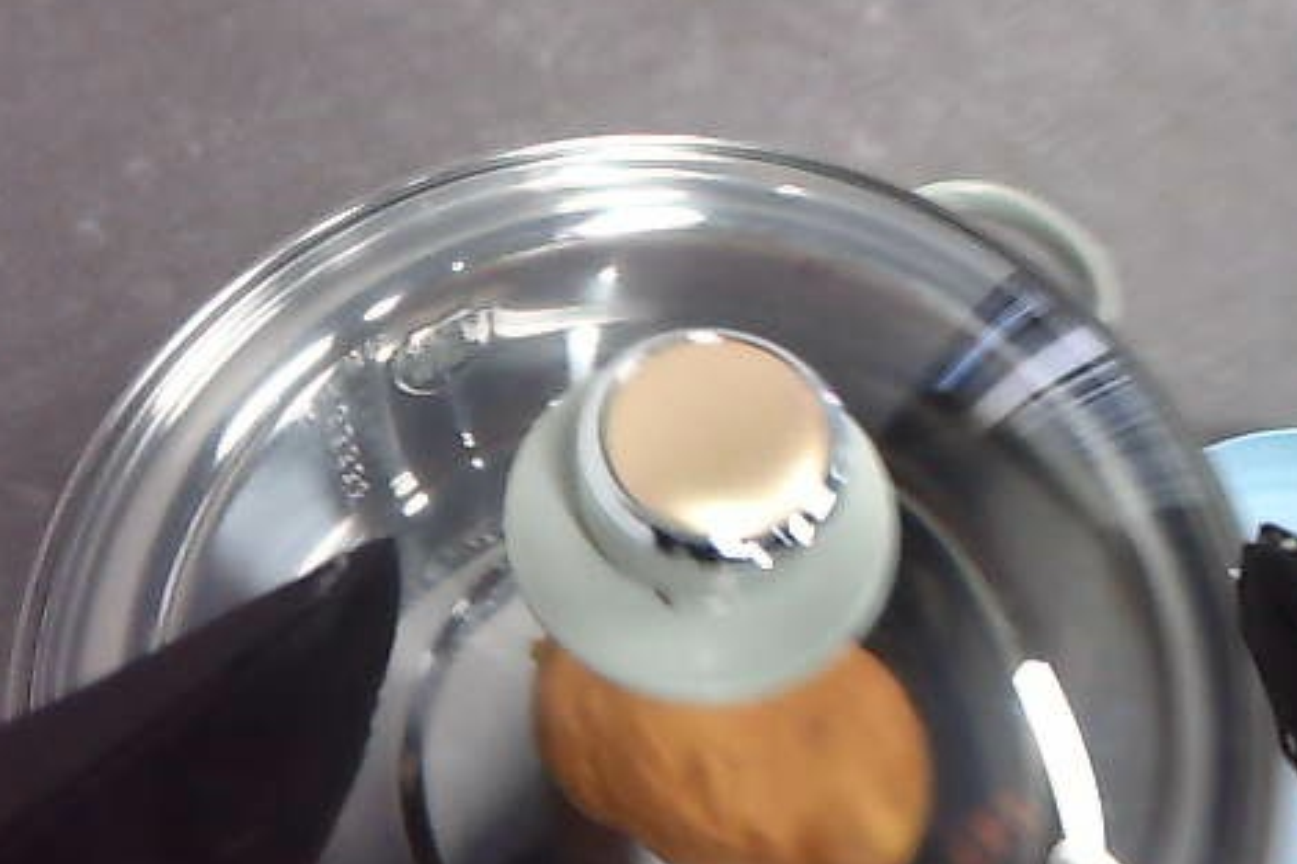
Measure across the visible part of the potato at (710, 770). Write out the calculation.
Real size ≈ 8.8 cm
Edge pixels: (547, 766), (930, 777)
Size in the image = √((930 - 547)² + (777 - 766)²) = 383 px
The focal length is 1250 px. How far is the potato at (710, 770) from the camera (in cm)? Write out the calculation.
Distance from the camera = focal length · real size / size in the image = 1250 · 8.8 / 383 = 28.7 cm
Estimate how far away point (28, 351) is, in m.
0.42
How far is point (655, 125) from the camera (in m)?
0.52
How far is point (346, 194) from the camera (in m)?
0.47
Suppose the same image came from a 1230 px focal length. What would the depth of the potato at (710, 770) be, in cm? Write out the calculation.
Distance from the camera = focal length · real size / size in the image = 1230 · 8.8 / 383 = 28.3 cm
